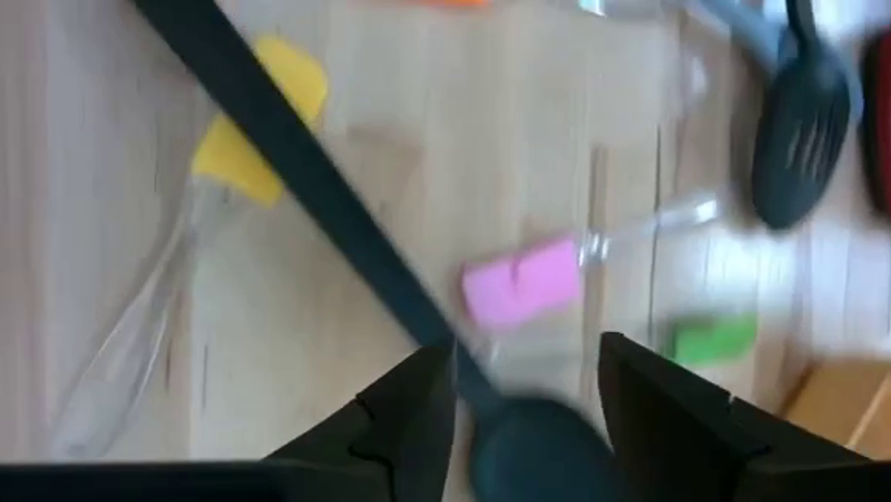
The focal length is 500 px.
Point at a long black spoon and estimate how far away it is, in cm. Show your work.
Location: (808, 105)
Endpoints: (779, 229), (822, 43)
Span in the image = sqrt((822 - 779)**2 + (229 - 43)**2) = 191 px
Physical span ~ 11.7 cm
Depth = focal length * physical span / span in the image = 500 * 11.7 / 191 = 30.6 cm
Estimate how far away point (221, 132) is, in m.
0.189
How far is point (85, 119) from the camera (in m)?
0.175
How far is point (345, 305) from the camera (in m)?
0.215
